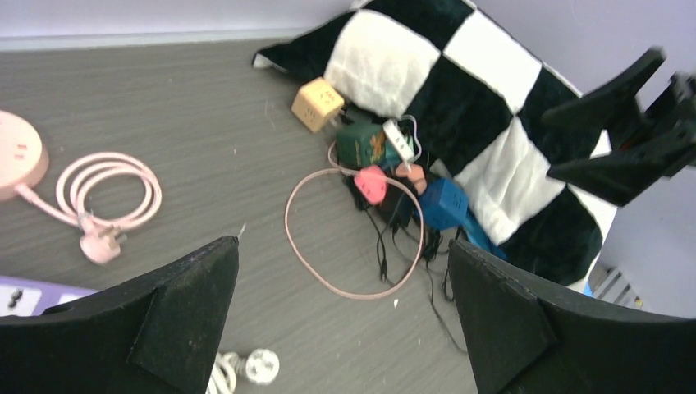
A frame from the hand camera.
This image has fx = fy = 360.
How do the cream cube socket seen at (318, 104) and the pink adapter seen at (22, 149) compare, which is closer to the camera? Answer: pink adapter
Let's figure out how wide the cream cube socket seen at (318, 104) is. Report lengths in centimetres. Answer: 7.2
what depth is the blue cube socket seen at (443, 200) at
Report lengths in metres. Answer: 0.554
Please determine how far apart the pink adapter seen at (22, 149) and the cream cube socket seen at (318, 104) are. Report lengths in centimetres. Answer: 36.0
